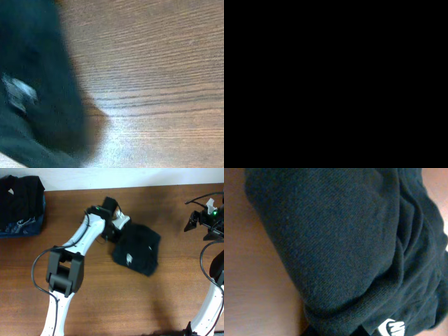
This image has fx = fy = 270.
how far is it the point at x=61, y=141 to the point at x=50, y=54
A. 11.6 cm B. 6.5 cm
A
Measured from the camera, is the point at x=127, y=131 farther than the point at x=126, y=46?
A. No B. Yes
B
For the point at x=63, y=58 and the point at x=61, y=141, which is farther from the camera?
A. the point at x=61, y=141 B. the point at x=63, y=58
A
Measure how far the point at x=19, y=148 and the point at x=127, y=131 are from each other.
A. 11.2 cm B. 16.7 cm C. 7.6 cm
B
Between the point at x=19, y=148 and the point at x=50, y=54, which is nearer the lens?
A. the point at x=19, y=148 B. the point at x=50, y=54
B
